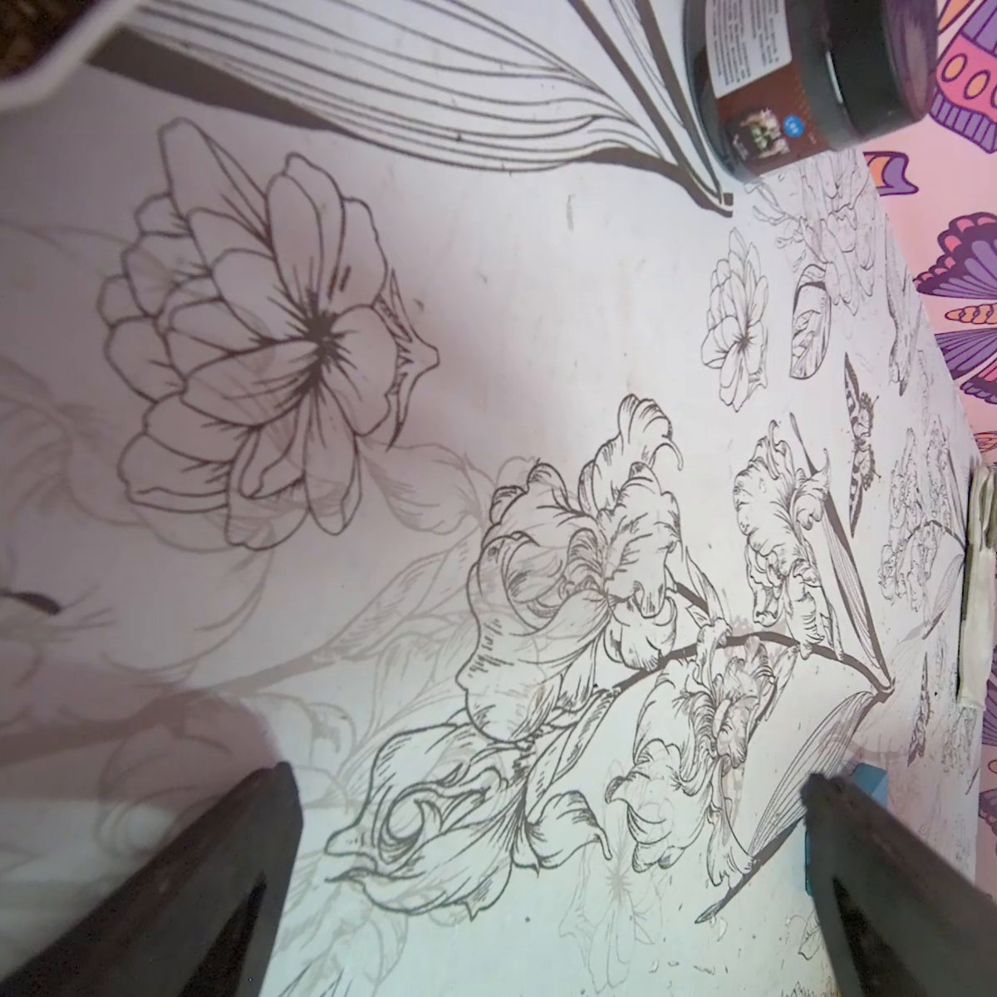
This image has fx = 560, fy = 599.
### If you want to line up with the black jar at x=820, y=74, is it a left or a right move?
That's right.

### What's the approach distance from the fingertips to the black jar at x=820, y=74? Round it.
Around 5 in to go.

